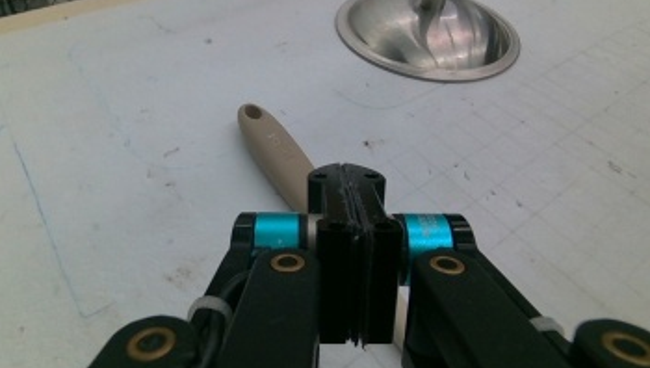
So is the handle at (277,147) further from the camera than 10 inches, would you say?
no
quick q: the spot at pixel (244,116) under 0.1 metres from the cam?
no
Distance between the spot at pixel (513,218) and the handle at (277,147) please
129 millimetres or so.
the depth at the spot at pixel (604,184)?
Close to 236 millimetres.
